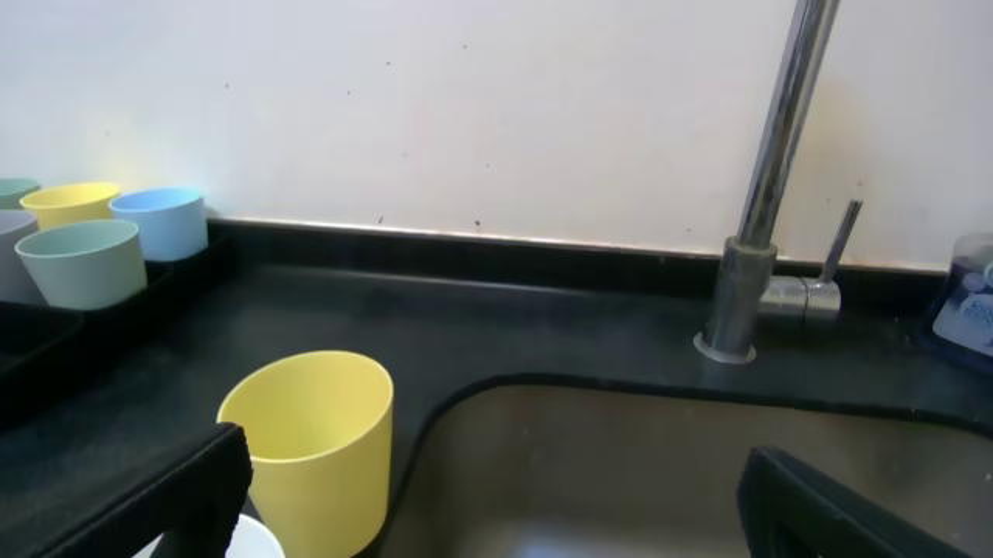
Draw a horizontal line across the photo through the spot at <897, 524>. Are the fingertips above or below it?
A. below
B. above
B
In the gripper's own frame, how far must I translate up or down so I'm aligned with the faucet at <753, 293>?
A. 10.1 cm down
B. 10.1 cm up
A
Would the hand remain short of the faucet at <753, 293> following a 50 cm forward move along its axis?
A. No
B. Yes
A
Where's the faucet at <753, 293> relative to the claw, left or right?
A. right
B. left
A
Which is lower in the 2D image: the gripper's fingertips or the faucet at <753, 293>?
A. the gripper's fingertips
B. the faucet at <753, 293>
A
